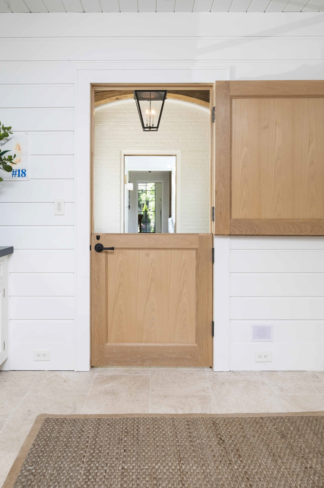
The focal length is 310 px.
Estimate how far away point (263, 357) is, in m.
2.391
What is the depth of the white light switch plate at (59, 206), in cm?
234.8
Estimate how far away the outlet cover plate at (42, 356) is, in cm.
238.1
